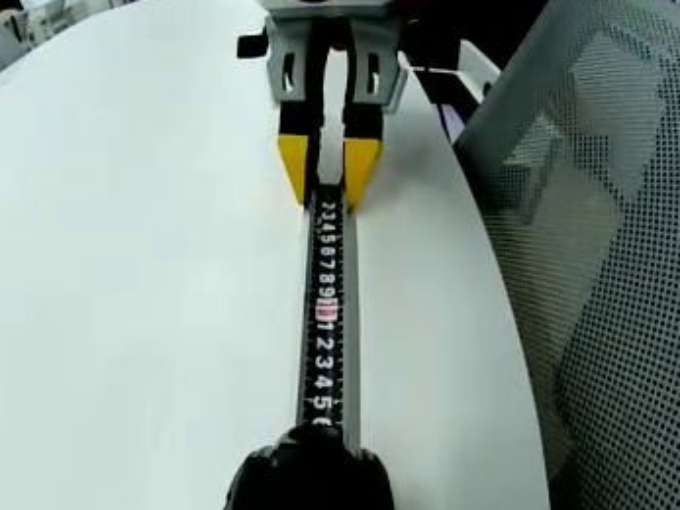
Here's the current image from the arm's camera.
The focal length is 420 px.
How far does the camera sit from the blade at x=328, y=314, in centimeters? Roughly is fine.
~21 centimetres
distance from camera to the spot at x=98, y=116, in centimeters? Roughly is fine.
~44 centimetres
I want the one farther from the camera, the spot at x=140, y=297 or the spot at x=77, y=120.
The spot at x=77, y=120
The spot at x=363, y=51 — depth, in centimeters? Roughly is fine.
~24 centimetres
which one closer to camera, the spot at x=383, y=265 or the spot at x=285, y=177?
The spot at x=383, y=265
